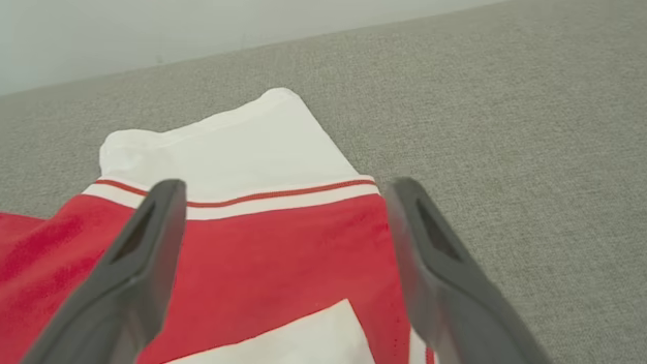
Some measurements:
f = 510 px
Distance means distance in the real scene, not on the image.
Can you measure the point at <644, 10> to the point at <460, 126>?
21.7 cm.
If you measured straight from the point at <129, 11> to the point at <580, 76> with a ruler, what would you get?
46.6 cm.
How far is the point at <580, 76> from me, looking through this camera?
32.3 cm.
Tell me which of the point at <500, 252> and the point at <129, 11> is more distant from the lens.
The point at <129, 11>.
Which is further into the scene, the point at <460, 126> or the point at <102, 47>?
The point at <102, 47>.
